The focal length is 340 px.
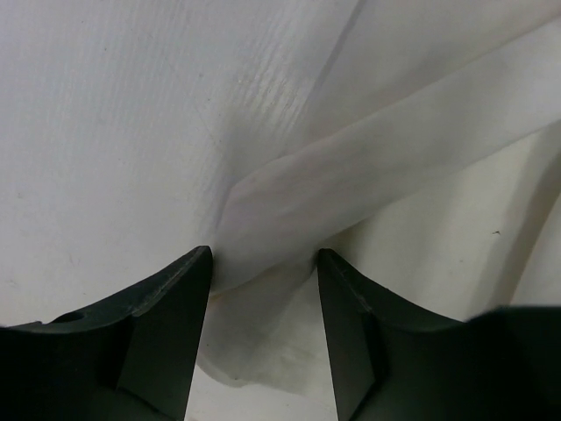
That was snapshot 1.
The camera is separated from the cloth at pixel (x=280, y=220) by 14.6 centimetres.
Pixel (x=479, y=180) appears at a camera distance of 13.4 centimetres.
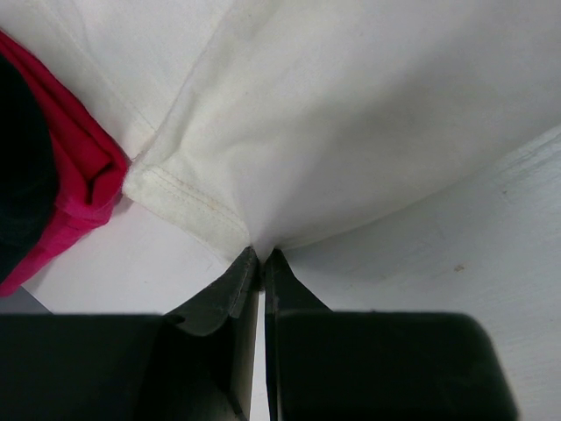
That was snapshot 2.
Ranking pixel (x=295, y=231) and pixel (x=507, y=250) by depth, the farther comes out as pixel (x=295, y=231).
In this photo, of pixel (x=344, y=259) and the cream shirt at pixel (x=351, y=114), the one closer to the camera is the cream shirt at pixel (x=351, y=114).
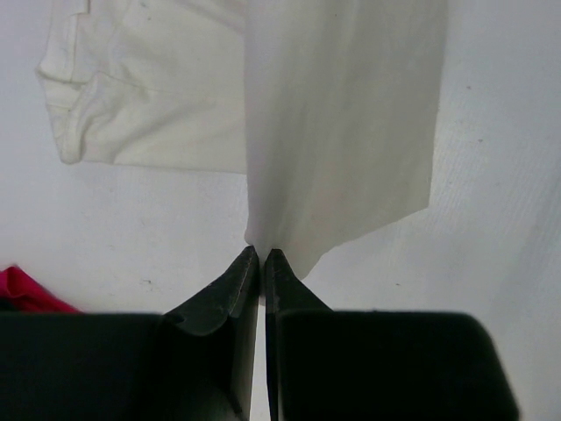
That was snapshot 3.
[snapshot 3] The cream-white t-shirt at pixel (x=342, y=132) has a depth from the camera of 25.0 centimetres.
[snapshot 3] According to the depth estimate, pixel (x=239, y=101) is 26.6 centimetres from the camera.
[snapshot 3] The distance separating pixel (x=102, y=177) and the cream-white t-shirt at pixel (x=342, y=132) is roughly 21.1 centimetres.
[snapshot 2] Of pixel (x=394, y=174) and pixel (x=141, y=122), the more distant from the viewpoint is pixel (x=141, y=122).
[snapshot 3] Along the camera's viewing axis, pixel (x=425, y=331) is 3.4 centimetres out.
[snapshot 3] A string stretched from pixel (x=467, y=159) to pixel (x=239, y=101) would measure 18.0 centimetres.
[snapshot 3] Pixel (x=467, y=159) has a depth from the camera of 25.7 centimetres.
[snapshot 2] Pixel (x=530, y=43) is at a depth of 8.0 centimetres.
